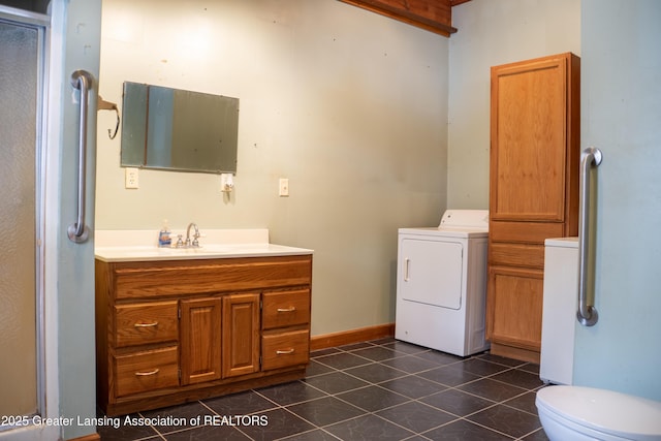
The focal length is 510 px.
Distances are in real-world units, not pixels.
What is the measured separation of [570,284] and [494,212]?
0.84 m

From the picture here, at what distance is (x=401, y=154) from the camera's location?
430 cm

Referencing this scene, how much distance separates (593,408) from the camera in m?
1.47

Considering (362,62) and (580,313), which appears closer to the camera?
(580,313)

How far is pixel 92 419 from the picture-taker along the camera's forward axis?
2064 mm

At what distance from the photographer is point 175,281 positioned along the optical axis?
259 centimetres

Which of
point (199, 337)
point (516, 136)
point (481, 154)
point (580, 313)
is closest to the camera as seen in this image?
point (580, 313)

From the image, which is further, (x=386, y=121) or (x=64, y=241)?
(x=386, y=121)

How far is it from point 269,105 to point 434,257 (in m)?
1.61

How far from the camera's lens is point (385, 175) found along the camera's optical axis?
420cm

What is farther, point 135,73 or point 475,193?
point 475,193

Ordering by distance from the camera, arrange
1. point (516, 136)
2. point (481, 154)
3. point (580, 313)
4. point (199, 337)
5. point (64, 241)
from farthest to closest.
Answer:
1. point (481, 154)
2. point (516, 136)
3. point (199, 337)
4. point (64, 241)
5. point (580, 313)

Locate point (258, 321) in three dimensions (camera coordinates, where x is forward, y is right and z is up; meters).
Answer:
(2.89, -0.40, -0.57)

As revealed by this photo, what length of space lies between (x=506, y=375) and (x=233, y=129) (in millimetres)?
2342

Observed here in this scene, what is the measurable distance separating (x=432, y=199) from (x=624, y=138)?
301cm

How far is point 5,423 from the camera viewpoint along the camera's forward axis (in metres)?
1.91

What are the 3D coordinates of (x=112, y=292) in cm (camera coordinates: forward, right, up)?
(241, -102, -34)

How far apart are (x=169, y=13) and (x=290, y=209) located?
4.74 ft

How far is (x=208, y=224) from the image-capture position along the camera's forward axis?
126 inches

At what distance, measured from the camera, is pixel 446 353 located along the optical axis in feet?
12.2

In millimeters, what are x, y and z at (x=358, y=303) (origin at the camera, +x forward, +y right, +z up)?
(4016, 222, -644)

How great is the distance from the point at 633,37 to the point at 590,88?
0.17 metres

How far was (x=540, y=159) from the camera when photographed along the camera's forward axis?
3488 mm
